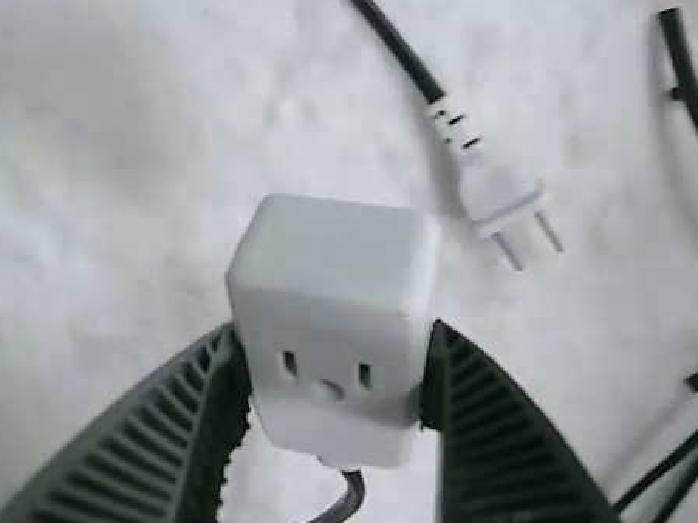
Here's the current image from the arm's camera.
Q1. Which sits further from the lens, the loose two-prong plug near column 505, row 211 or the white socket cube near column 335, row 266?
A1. loose two-prong plug

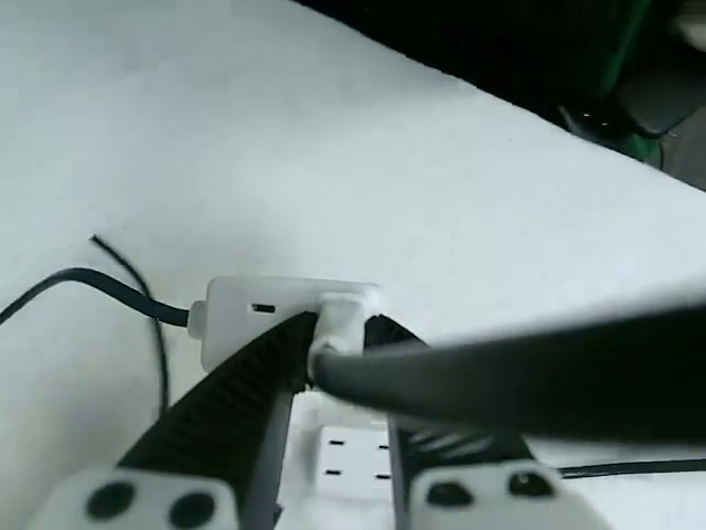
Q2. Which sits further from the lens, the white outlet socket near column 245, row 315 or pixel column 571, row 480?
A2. pixel column 571, row 480

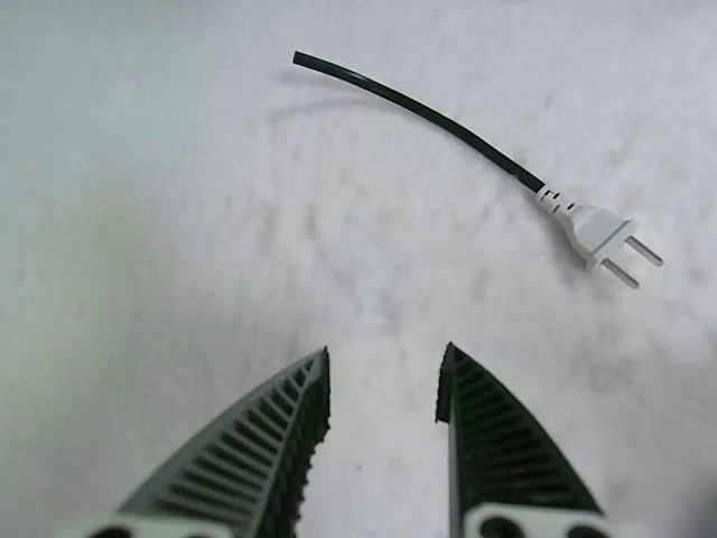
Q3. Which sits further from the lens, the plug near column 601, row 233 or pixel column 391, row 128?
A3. pixel column 391, row 128

